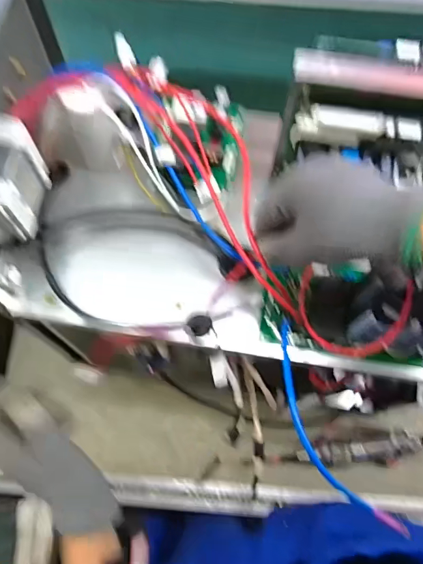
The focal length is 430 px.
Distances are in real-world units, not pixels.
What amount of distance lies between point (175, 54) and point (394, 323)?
80.4cm

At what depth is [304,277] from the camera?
44.3cm

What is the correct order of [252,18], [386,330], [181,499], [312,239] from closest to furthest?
[312,239], [386,330], [181,499], [252,18]

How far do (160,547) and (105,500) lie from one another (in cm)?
28.9

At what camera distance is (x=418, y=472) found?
0.616m

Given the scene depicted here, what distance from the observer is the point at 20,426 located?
0.330 m

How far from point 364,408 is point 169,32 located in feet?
2.637

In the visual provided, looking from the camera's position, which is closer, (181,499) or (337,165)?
(337,165)

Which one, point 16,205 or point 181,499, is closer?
point 16,205

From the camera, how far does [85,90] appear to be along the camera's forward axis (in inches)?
16.09

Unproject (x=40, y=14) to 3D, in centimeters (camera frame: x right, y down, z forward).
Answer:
(-16.6, -24.9, 45.7)

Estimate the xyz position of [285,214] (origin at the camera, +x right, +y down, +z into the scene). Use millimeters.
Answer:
(55, -46, 339)

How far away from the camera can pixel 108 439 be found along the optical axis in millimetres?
625

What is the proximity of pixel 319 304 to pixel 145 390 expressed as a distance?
33.8cm

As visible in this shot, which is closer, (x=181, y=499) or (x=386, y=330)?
(x=386, y=330)

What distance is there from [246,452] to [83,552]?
279mm

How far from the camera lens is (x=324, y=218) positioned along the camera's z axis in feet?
1.034

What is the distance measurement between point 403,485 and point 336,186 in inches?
20.53

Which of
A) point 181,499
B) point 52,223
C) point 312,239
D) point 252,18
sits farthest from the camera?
point 252,18

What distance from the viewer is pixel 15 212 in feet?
1.223

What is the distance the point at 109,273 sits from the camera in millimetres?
510

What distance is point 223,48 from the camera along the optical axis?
0.950 m

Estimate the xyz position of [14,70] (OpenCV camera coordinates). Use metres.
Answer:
(-0.185, -0.190, 0.433)
